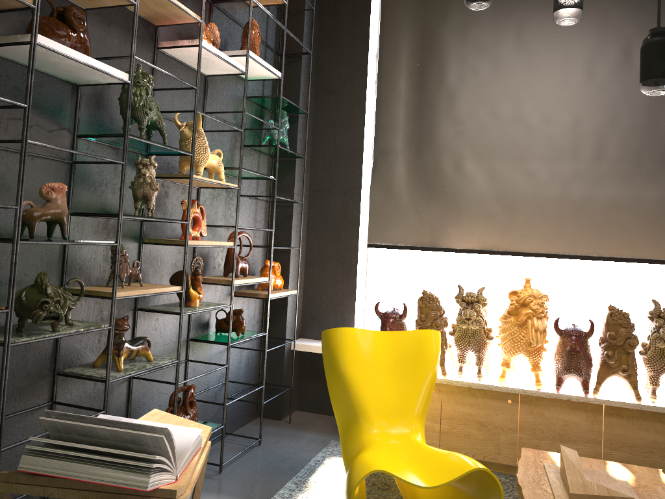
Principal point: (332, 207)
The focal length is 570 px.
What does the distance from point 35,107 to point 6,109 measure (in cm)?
13

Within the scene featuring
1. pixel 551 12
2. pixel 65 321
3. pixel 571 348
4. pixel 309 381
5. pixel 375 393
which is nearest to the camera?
pixel 65 321

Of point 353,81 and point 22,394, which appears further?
point 353,81

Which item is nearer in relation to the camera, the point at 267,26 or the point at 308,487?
the point at 308,487

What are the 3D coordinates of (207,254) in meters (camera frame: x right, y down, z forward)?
(-0.77, 0.29, 3.52)

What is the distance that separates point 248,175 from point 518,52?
7.04ft

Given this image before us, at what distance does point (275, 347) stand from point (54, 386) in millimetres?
1663

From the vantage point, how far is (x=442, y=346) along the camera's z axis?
3578 mm

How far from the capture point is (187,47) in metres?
2.92

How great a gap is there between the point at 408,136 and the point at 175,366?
2358 millimetres

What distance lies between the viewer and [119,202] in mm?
2359

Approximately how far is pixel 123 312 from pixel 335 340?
1.06 m

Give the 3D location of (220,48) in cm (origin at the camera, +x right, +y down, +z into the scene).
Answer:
(-70, -100, 359)

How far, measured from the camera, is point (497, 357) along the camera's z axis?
13.6 ft

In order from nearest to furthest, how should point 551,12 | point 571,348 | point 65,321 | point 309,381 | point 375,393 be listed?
point 65,321 < point 375,393 < point 571,348 < point 551,12 < point 309,381

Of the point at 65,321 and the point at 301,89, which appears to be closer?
the point at 65,321

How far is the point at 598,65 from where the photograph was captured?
3974 mm

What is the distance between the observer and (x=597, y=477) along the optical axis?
8.62ft

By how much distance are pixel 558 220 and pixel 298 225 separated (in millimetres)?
1877

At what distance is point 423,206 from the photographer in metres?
4.30

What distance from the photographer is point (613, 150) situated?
3904mm

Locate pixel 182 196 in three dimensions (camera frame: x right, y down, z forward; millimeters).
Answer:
(-847, -64, 3252)

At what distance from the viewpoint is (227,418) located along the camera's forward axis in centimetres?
383
